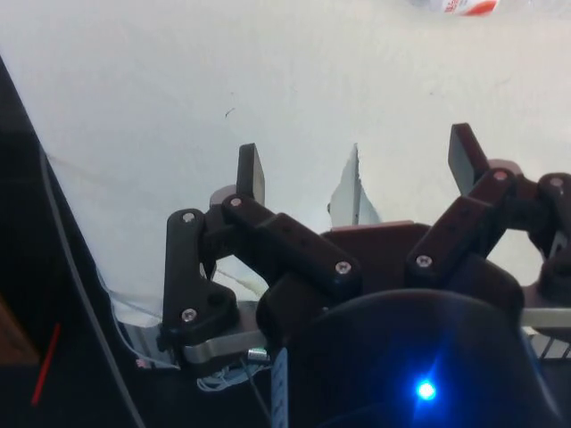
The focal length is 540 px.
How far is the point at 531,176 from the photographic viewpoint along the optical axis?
2.253 feet

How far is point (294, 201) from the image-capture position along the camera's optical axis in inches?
28.17

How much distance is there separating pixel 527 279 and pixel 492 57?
1.293ft

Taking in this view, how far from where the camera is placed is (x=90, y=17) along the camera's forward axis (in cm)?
54.0

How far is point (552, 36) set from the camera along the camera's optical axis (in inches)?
21.81

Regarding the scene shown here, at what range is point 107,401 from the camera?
1027 mm

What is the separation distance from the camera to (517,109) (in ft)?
2.02

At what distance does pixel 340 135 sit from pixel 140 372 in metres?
0.65

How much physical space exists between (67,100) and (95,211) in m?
0.17

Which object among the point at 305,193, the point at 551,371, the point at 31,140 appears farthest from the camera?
the point at 31,140

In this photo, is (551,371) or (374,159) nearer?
(374,159)

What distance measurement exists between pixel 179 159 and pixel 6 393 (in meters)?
0.68

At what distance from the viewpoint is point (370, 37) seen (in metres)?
0.55

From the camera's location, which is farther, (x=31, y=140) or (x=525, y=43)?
(x=31, y=140)

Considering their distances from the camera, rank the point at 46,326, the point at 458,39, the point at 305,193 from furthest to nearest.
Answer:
the point at 46,326 → the point at 305,193 → the point at 458,39

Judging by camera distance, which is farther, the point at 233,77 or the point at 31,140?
the point at 31,140

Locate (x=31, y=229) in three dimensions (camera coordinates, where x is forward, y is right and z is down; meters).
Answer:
(1.256, -0.586, 0.014)

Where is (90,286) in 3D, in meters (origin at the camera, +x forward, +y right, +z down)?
(1.053, -0.379, 0.122)

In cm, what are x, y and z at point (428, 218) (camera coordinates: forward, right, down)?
(73.7, 19.2, -0.8)

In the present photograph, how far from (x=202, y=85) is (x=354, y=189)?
0.773 feet

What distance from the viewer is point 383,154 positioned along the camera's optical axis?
661 millimetres

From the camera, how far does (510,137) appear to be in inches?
25.33

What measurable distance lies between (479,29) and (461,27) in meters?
0.02
